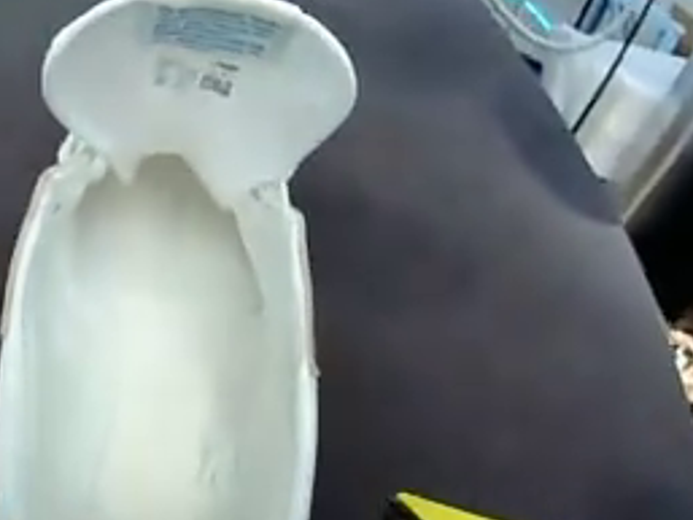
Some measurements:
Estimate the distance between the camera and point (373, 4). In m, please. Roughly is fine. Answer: 0.63 m.
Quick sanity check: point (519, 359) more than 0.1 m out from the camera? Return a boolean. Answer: True
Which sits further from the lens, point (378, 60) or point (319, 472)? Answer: Point (378, 60).
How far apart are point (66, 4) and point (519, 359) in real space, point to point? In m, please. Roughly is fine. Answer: 0.45 m.
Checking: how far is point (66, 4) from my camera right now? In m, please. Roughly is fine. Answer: 0.42 m.
